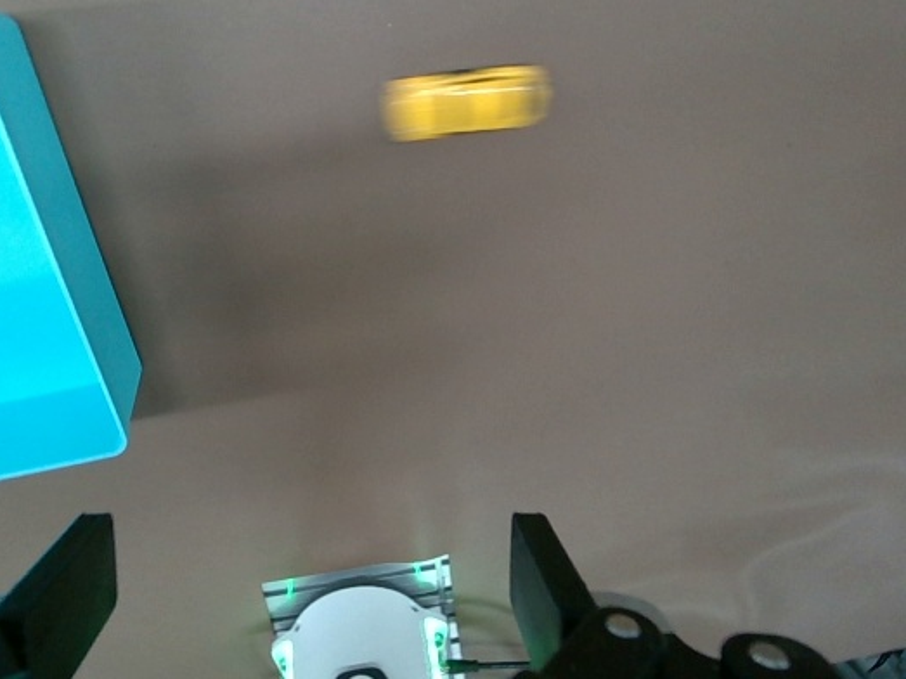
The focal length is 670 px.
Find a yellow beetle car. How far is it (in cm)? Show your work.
Pixel: (508, 97)
Edges: (382, 112), (551, 91)
Span in the image = √((551 - 382)² + (112 - 91)²) = 170 px
Physical span ≈ 13.2 cm
Distance = focal length · physical span / span in the image = 670 · 13.2 / 170 = 52.0 cm
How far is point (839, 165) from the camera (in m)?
0.561
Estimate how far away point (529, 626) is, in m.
0.131
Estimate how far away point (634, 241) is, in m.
0.573
